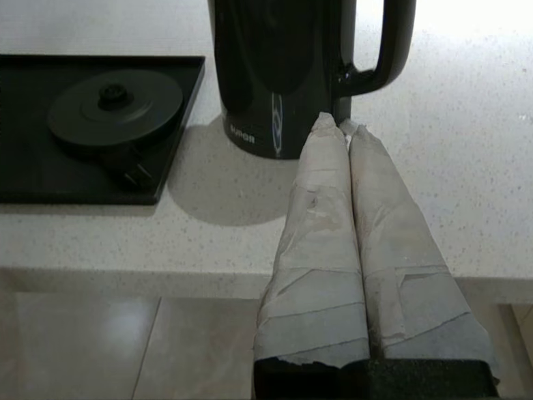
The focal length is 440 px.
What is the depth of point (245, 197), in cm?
39.6
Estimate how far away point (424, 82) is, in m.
0.53
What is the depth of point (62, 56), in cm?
54.7
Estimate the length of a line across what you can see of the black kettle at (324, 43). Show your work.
Physical size ~ 16.6 cm
Edges: (213, 43), (409, 43)
Size in the image = 409 - 213 = 196 px
